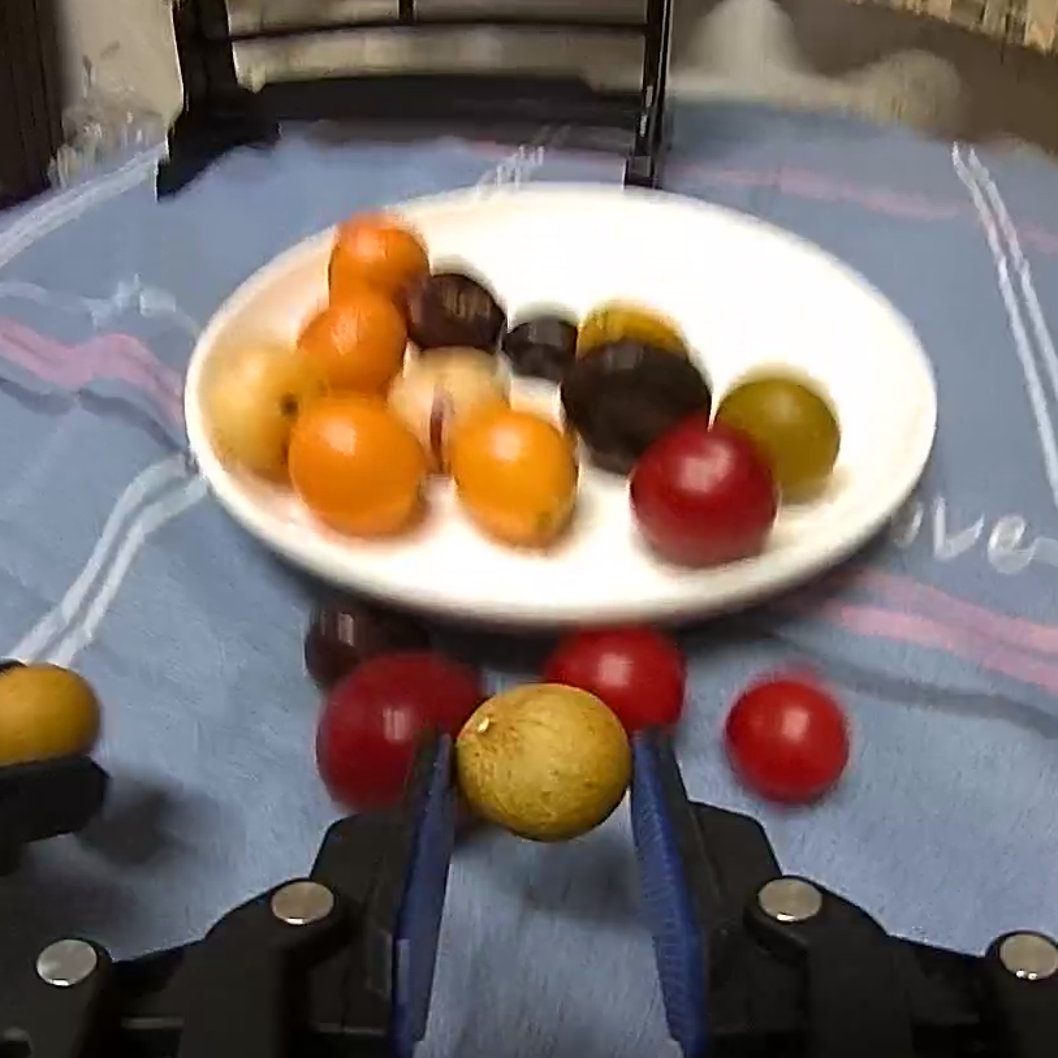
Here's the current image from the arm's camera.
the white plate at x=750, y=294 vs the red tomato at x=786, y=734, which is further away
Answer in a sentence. Depth comparison of the white plate at x=750, y=294 and the red tomato at x=786, y=734: the farther is the white plate.
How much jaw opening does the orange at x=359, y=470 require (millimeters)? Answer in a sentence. The orange at x=359, y=470 is roughly 38 mm across.
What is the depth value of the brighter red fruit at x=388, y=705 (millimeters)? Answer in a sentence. The brighter red fruit at x=388, y=705 has a depth from the camera of 156 mm.
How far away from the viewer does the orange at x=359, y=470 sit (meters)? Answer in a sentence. From the viewpoint of this photo, the orange at x=359, y=470 is 0.210 m away.
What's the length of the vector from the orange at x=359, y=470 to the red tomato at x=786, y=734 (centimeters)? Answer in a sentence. The distance from the orange at x=359, y=470 to the red tomato at x=786, y=734 is 12.7 cm.
